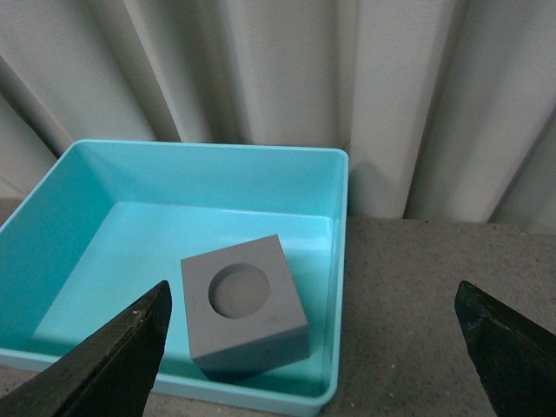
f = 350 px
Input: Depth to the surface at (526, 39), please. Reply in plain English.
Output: From the lens, the surface at (526, 39) is about 0.268 m away.
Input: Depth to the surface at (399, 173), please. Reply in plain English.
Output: From the lens, the surface at (399, 173) is about 0.369 m away.
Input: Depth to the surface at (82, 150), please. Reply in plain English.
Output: From the lens, the surface at (82, 150) is about 0.410 m away.
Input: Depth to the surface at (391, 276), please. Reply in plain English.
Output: From the lens, the surface at (391, 276) is about 0.371 m away.
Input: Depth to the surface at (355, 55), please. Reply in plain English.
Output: From the lens, the surface at (355, 55) is about 0.314 m away.
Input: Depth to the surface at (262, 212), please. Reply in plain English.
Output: From the lens, the surface at (262, 212) is about 0.441 m away.
